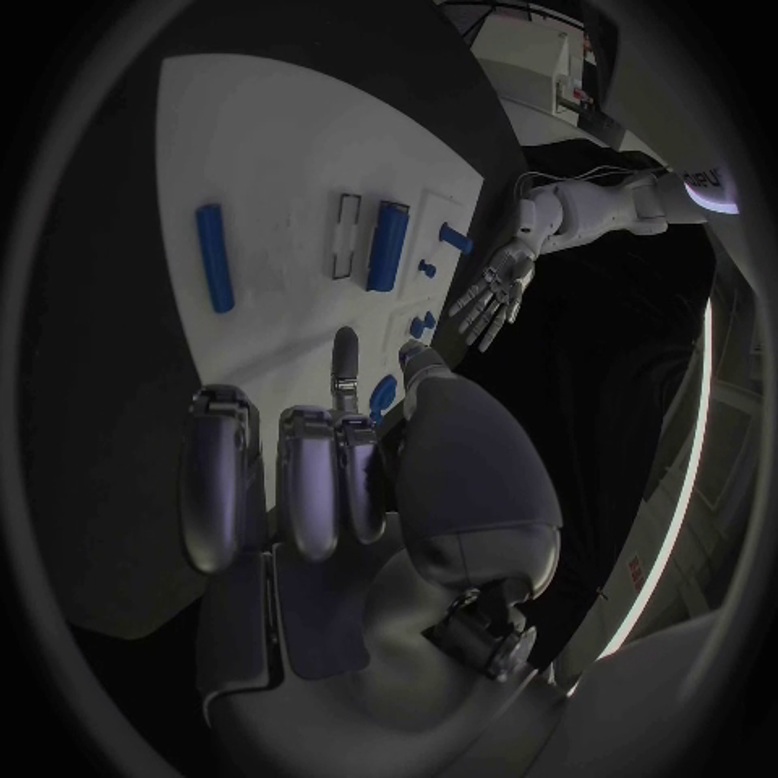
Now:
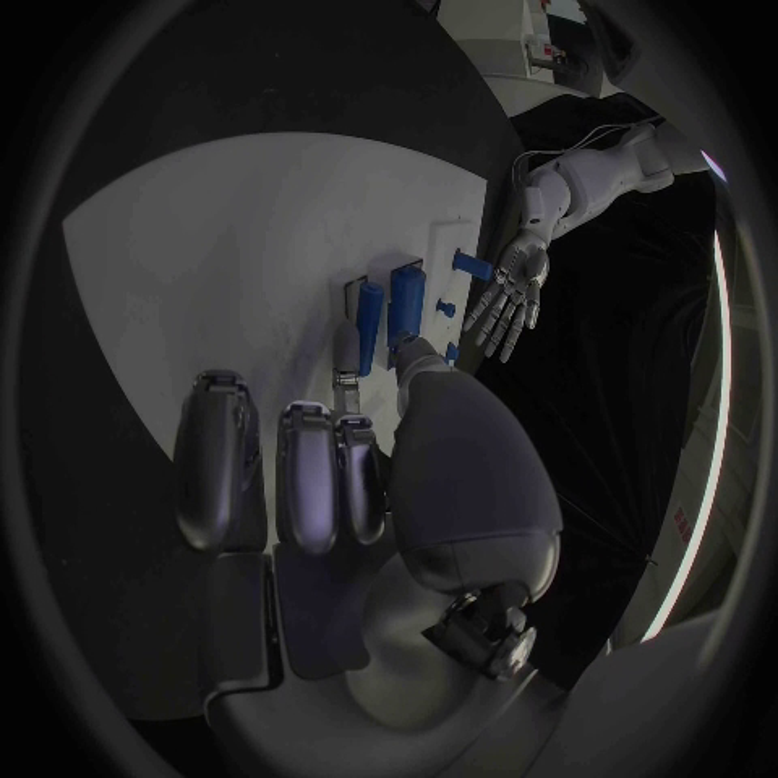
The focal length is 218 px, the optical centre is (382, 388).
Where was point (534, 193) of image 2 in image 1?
[528, 205]
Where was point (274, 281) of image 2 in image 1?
[285, 178]
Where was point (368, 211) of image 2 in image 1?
[371, 157]
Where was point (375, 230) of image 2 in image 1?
[373, 175]
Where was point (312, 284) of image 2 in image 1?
[313, 195]
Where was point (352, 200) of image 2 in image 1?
[359, 142]
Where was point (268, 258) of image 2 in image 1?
[284, 158]
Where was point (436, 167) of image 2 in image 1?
[437, 146]
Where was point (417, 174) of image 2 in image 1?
[418, 144]
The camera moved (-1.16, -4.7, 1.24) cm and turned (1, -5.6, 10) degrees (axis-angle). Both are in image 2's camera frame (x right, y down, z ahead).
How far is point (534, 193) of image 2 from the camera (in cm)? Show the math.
In image 1: (528, 205)
Lens distortion: too large to triangulate
Estimated depth ≈ 26.3 cm
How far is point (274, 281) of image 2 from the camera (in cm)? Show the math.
In image 1: (285, 178)
Lens distortion: too large to triangulate
Estimated depth ≈ 9.9 cm
